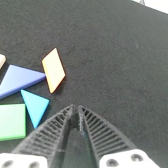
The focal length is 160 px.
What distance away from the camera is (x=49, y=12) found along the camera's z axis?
0.866ft

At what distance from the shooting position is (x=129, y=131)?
20.2 cm

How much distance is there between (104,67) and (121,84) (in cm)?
3.5

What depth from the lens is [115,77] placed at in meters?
0.237

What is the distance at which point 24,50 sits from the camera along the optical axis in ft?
0.710

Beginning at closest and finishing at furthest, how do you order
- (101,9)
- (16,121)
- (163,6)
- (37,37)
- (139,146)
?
(16,121)
(139,146)
(37,37)
(101,9)
(163,6)

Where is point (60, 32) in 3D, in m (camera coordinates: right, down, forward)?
(-0.037, -0.080, 0.249)

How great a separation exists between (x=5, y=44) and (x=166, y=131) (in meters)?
0.245

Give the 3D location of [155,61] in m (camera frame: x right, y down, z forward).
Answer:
(0.127, -0.040, 0.279)

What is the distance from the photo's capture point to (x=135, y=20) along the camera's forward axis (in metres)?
0.322

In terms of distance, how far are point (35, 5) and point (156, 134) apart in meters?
0.267

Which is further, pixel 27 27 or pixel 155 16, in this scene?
pixel 155 16

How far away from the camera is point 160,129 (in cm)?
21.5

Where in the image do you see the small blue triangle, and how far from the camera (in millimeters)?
(34, 106), 179 millimeters

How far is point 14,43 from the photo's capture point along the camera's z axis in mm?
217

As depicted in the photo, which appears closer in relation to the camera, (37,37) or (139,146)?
(139,146)

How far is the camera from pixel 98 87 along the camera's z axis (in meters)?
0.219

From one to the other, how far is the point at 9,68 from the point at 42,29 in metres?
0.085
